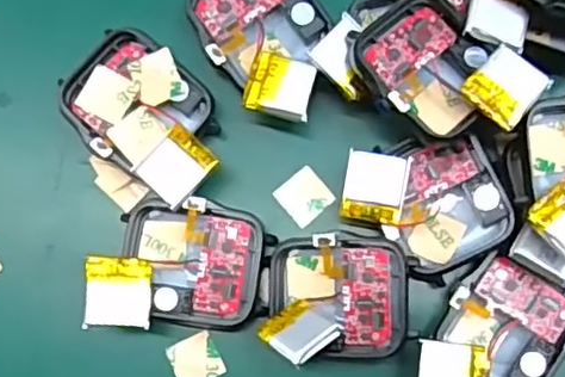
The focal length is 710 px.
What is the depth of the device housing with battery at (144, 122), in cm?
22.7
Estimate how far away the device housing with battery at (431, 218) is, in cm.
21.9
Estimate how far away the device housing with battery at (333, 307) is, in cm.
21.9
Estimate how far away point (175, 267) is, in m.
0.212
